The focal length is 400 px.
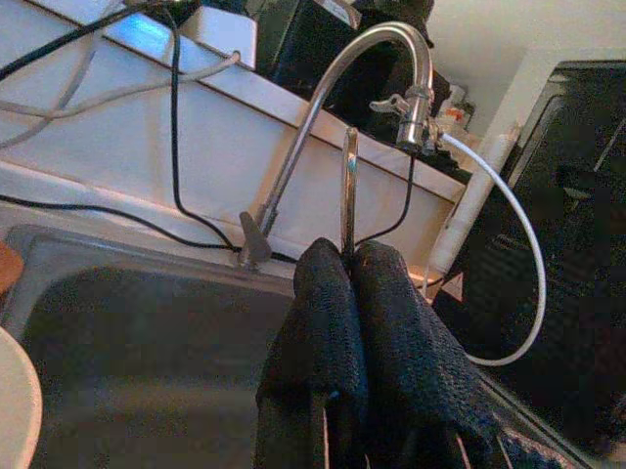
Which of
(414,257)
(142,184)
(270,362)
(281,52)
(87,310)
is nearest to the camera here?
(270,362)

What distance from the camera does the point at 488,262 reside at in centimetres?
56.9

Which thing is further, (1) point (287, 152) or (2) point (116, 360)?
(1) point (287, 152)

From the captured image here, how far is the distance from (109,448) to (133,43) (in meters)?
0.417

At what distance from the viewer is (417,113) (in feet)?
1.122

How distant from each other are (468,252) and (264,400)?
23.24 inches

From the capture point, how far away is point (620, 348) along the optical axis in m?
0.430

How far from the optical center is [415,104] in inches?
13.49

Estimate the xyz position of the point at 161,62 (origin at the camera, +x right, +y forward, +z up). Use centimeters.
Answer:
(-16.2, 42.3, 18.3)

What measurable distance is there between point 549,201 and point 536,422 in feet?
0.906

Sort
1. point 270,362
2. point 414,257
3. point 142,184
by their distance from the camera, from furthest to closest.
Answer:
point 414,257
point 142,184
point 270,362

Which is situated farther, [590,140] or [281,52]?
[281,52]

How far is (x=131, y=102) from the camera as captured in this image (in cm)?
42.9

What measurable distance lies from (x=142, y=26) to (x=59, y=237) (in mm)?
229

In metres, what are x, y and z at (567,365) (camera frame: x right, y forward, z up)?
(0.304, 0.466, -0.160)

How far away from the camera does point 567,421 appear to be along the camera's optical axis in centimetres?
45.6

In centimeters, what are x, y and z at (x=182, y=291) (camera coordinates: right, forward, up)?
(-15.0, 45.4, -6.8)

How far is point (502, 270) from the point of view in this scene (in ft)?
1.804

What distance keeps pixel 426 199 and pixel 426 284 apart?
15.1 centimetres

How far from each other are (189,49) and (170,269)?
9.49 inches

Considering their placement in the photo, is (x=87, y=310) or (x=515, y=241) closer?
(x=87, y=310)

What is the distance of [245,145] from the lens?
512 mm

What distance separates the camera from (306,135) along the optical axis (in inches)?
19.31
